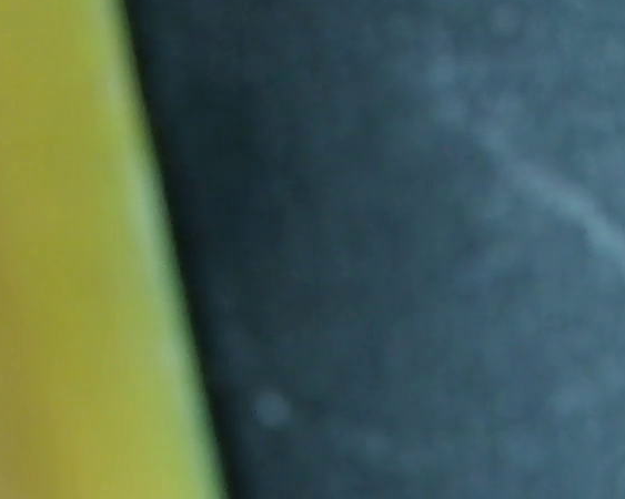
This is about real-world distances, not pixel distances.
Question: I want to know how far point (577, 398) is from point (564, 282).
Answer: 4mm.

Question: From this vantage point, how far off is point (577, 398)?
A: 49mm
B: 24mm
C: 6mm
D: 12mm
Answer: B

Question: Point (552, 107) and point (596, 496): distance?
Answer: 13mm.

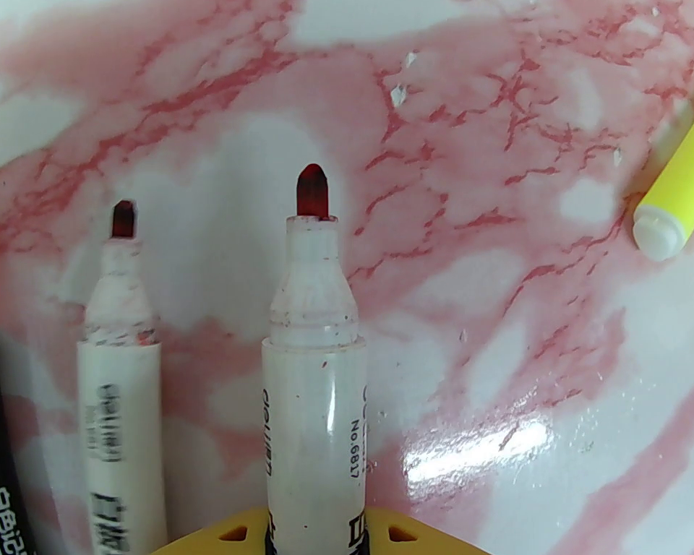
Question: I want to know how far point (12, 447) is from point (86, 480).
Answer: 19mm.

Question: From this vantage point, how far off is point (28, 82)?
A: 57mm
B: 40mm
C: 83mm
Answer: C

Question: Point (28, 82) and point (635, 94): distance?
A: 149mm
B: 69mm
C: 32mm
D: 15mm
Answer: A

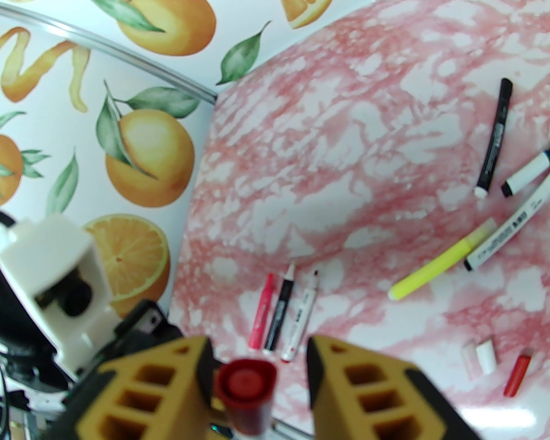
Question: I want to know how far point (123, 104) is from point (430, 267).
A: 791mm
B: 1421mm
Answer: A

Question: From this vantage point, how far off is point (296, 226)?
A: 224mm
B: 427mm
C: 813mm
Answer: B

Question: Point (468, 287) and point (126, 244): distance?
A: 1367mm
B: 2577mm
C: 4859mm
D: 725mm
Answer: D

